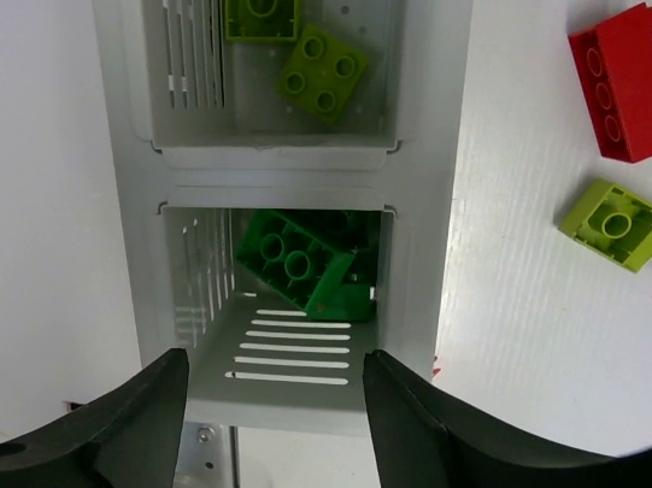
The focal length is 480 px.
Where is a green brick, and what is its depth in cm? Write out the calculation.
Location: (610, 221)
Edges: (600, 253), (634, 195)
Apparent size = √((634 - 600)² + (253 - 195)²) = 67 px
True size ≈ 3.2 cm
Depth = focal length · true size / apparent size = 480 · 3.2 / 67 = 22.9 cm
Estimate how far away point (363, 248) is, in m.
0.228
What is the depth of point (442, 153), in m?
0.136
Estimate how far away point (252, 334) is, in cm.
23.0
